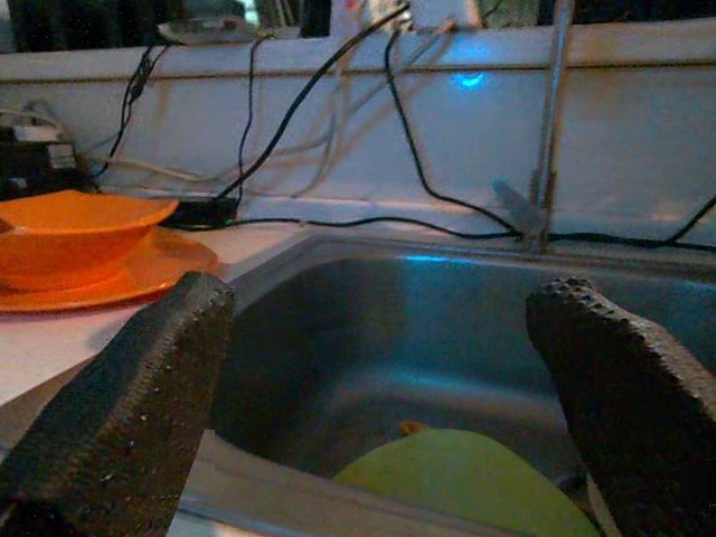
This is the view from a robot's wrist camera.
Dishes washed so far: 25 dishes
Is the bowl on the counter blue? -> No, it's orange.
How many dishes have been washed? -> 25 dishes have been washed so far.
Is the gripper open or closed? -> The gripper is open.
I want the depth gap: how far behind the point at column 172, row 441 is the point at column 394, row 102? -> 0.469m
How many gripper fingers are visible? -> Two gripper fingers are visible.
